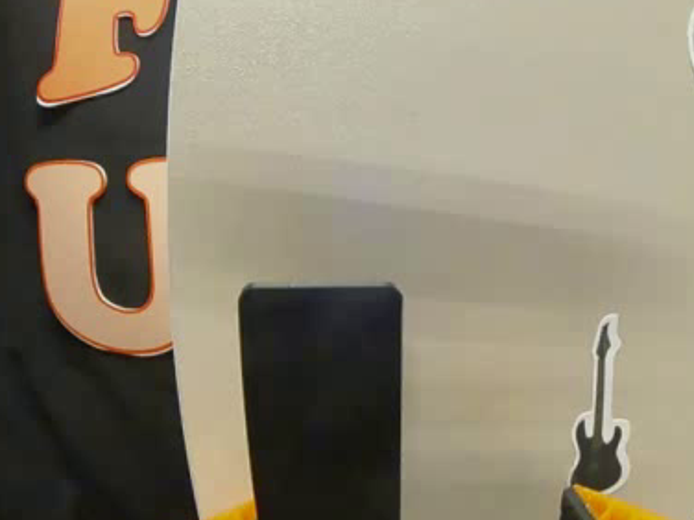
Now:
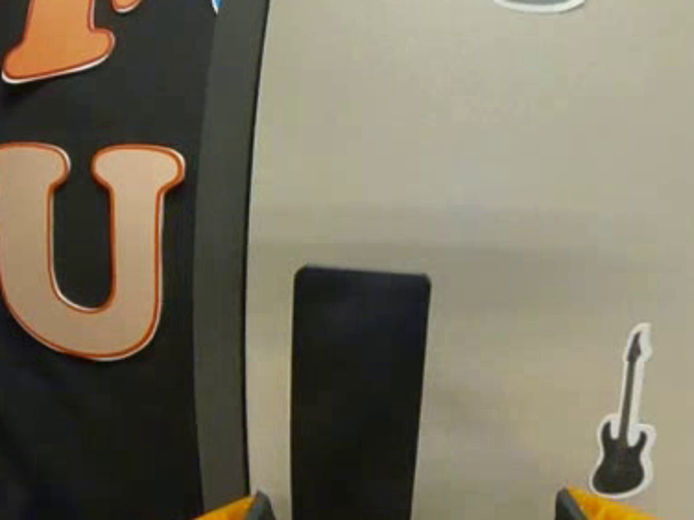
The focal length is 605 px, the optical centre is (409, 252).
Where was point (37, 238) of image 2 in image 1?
[79, 247]
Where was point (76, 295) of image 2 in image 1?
[117, 298]
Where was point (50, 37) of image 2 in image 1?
[79, 62]
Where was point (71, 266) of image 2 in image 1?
[111, 271]
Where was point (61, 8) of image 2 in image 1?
[86, 34]
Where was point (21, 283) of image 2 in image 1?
[65, 289]
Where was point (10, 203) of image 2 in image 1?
[51, 217]
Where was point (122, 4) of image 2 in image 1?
[143, 28]
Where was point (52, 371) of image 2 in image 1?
[99, 370]
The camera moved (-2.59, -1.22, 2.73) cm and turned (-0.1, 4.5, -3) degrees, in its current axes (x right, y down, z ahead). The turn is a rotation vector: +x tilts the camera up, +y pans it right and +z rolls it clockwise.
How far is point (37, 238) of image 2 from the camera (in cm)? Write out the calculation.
Match in image 1: (79, 247)
Lens distortion: too large to triangulate
Depth ≈ 64.0 cm
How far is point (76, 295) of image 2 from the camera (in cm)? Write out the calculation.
Match in image 1: (117, 298)
Lens distortion: too large to triangulate
Depth ≈ 63.6 cm
